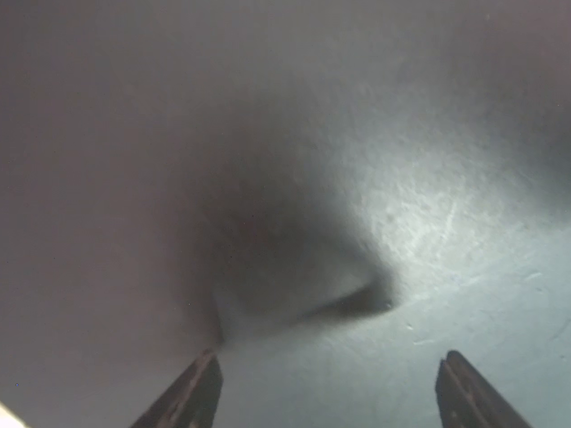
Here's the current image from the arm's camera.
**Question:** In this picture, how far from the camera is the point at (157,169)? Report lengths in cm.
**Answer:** 9.0 cm

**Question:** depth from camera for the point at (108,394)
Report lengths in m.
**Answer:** 0.113 m

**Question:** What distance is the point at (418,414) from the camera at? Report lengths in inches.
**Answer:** 5.0 in

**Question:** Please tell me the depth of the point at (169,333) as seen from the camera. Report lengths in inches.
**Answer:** 4.2 in

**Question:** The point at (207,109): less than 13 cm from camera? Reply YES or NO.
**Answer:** YES

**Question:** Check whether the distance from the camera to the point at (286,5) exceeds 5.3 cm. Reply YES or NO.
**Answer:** YES

